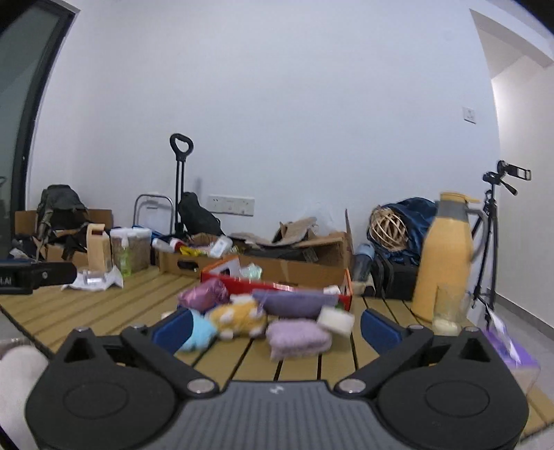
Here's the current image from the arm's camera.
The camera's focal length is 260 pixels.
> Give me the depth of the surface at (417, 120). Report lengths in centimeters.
Approx. 107.7 centimeters.
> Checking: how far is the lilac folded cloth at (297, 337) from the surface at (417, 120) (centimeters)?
Approx. 128.0 centimeters.
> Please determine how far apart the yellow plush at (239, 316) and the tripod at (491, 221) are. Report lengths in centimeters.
Approx. 109.3 centimeters.
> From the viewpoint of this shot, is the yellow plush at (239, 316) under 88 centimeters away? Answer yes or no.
Yes.
